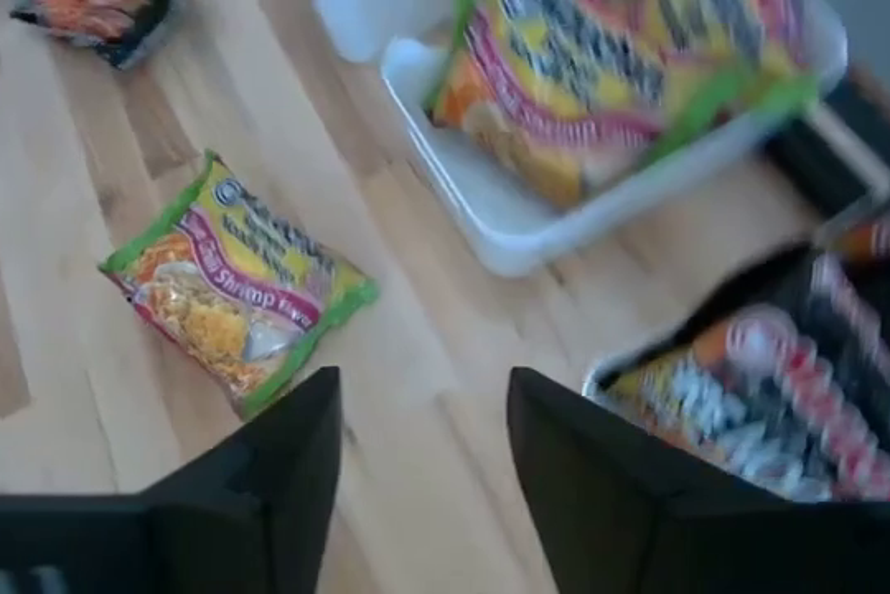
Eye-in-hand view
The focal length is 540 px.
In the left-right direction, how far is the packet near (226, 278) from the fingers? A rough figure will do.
10cm to the left
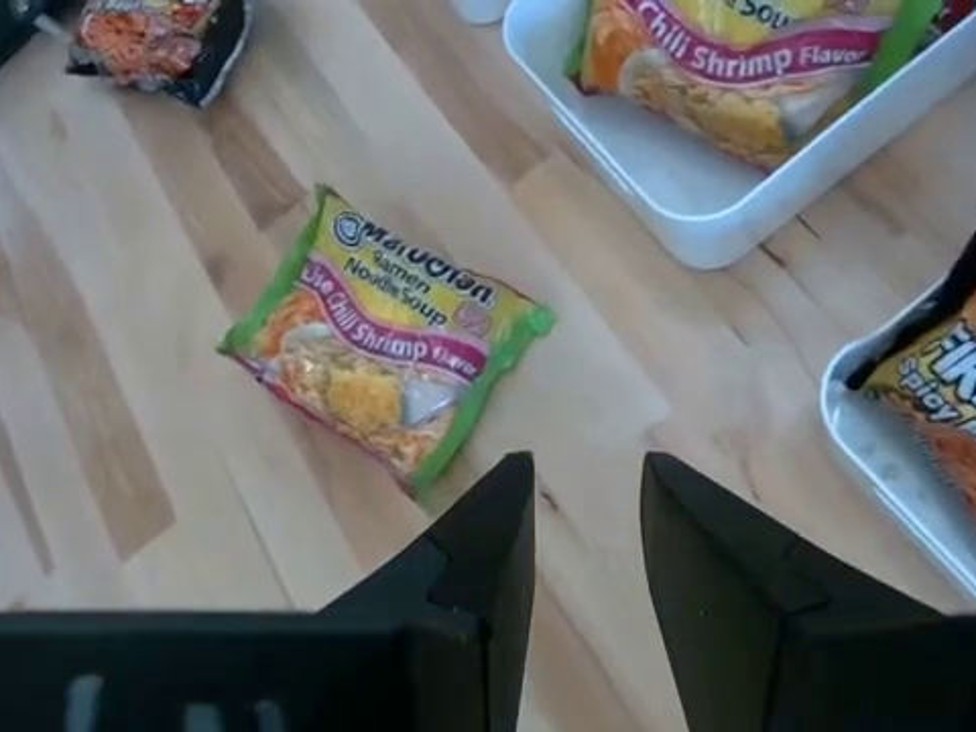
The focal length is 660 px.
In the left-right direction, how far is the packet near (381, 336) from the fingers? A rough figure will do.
8cm to the left
